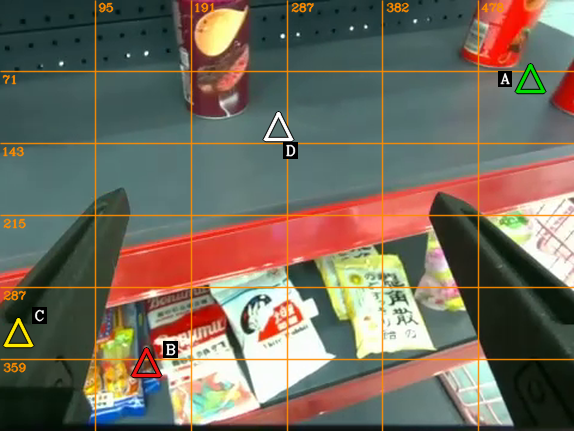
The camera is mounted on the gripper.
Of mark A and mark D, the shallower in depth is mark D.
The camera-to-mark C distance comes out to 72 mm.
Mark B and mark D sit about 448 mm from each other.
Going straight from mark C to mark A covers 558 mm.
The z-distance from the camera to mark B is 608 mm.
